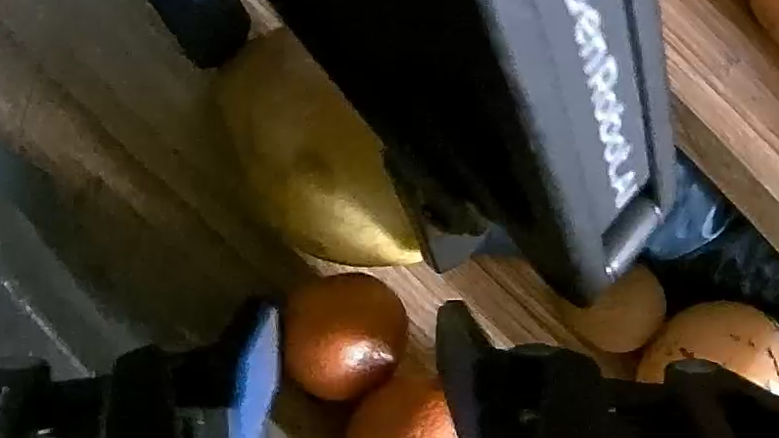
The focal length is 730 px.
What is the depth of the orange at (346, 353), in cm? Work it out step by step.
Physical size ≈ 2.9 cm
Edges: (346, 273), (346, 402)
Size in the image = 402 − 273 = 129 px
Depth = focal length × physical size ÷ size in the image = 730 × 2.9 ÷ 129 = 16.4 cm
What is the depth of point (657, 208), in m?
0.082
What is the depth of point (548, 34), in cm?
5.4
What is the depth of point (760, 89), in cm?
17.0
